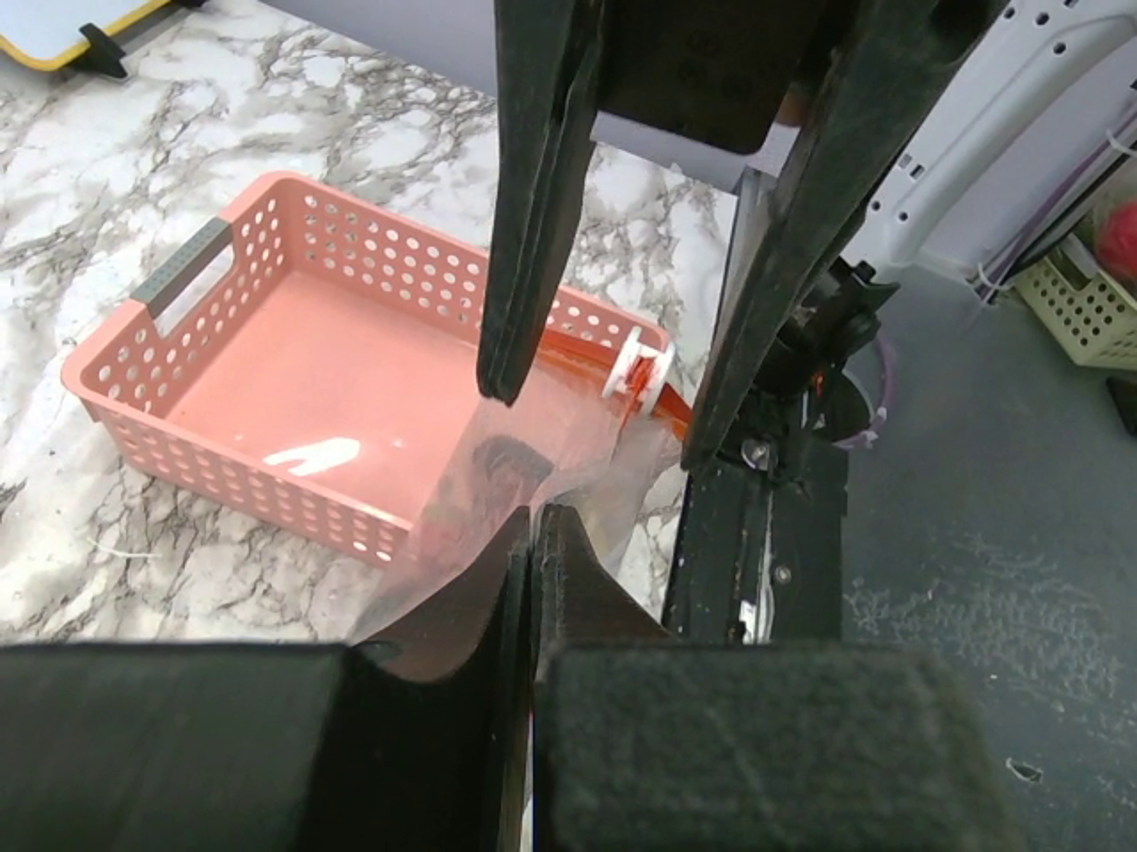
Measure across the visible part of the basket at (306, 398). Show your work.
True size ≈ 21.3 cm
Edges: (222, 502), (348, 195)
Size in the image = √((348 − 222)² + (502 − 195)²) = 332 px
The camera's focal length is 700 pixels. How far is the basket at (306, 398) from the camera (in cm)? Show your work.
Distance from the camera = focal length × true size ÷ size in the image = 700 × 21.3 ÷ 332 = 44.9 cm
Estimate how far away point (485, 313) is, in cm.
12.7
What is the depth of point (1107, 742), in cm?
48.0
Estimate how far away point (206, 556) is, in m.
0.387
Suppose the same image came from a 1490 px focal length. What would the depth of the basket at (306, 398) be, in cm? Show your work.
Distance from the camera = focal length × true size ÷ size in the image = 1490 × 21.3 ÷ 332 = 95.6 cm
